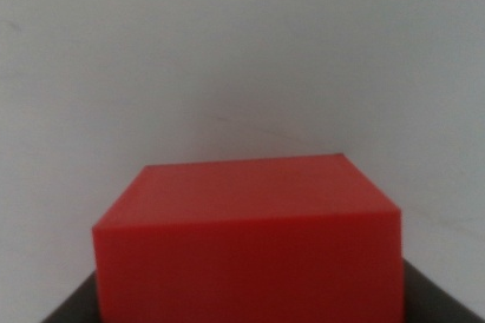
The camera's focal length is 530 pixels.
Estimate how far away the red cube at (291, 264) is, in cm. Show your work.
Physical size ~ 5.4 cm
Endpoints: (97, 264), (401, 264)
Size in the image = 401 - 97 = 304 px
Depth = focal length * physical size / size in the image = 530 * 5.4 / 304 = 9.4 cm
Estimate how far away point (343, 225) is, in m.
0.093
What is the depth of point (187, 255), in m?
0.090
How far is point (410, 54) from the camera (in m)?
0.152
